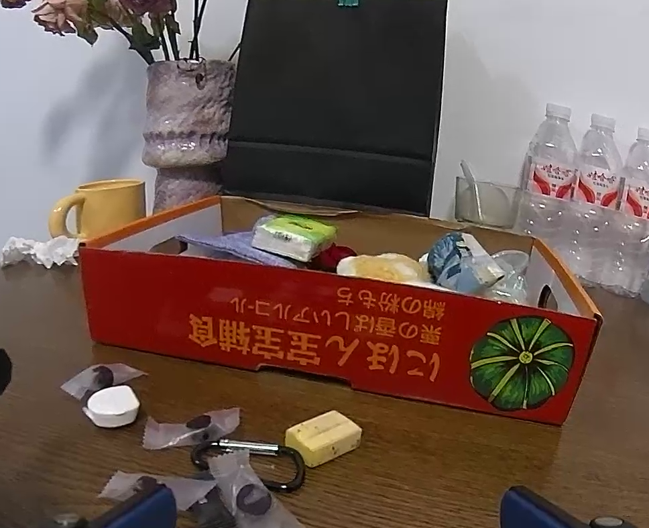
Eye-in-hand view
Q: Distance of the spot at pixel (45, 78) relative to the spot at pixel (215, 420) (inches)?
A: About 34.7 inches, straight-line.
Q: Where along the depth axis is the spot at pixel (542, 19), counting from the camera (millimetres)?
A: 568 millimetres from the camera.
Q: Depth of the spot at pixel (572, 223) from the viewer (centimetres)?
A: I'd estimate 57.6 centimetres.
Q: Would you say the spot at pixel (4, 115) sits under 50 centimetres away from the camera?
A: Nope
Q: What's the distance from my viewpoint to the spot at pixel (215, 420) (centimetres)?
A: About 23.2 centimetres from the camera.
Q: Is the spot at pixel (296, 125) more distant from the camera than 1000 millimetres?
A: Nope
